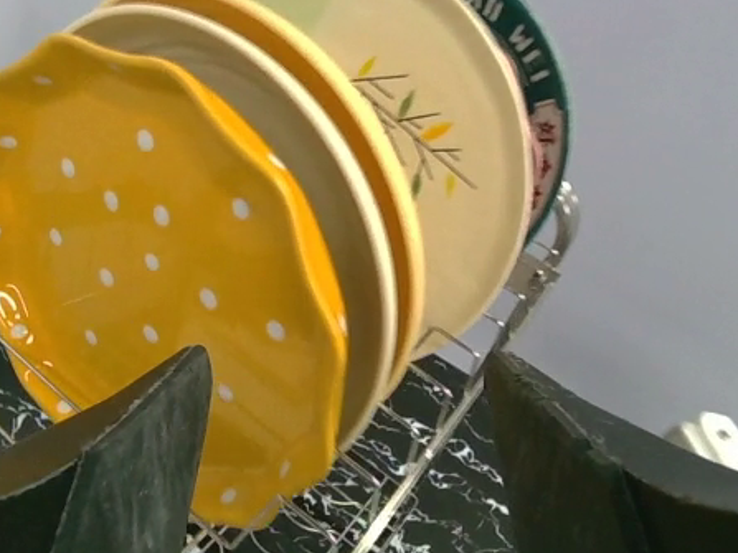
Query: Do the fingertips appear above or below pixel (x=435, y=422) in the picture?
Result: Above
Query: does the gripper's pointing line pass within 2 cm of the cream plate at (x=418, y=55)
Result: No
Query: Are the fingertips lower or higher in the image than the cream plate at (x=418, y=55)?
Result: Lower
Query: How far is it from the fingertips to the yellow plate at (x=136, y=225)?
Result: 13.1 cm
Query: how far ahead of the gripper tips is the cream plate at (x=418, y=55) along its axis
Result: 17.6 cm
